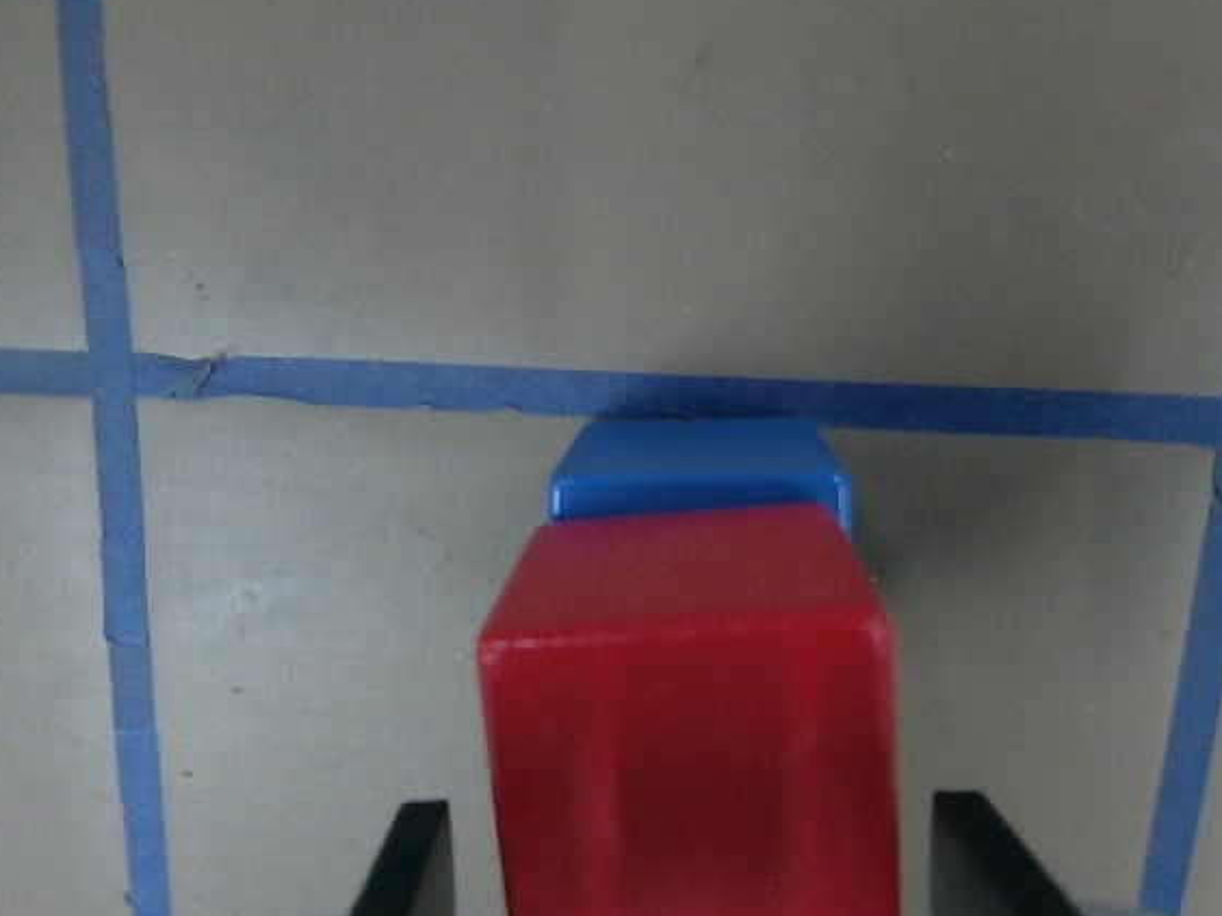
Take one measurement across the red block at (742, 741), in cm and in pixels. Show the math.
True span ≈ 4.9 cm
Endpoints: (489, 752), (894, 735)
Span in the image = √((894 − 489)² + (752 − 735)²) = 405 px
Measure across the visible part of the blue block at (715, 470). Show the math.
True span ≈ 4.9 cm
Endpoints: (561, 463), (848, 477)
Span in the image = √((848 − 561)² + (477 − 463)²) = 287 px
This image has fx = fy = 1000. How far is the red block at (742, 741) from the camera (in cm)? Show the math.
Distance from the camera = focal length × true span ÷ span in the image = 1000 × 4.9 ÷ 405 = 12.1 cm
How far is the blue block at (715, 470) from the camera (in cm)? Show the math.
Distance from the camera = focal length × true span ÷ span in the image = 1000 × 4.9 ÷ 287 = 17.1 cm
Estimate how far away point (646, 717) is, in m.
0.121
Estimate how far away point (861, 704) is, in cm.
11.9
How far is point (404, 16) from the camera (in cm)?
19.7
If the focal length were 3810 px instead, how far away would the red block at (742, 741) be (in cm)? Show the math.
Distance from the camera = focal length × true span ÷ span in the image = 3810 × 4.9 ÷ 405 = 46.1 cm
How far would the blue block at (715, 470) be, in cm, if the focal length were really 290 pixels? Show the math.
Distance from the camera = focal length × true span ÷ span in the image = 290 × 4.9 ÷ 287 = 5.0 cm
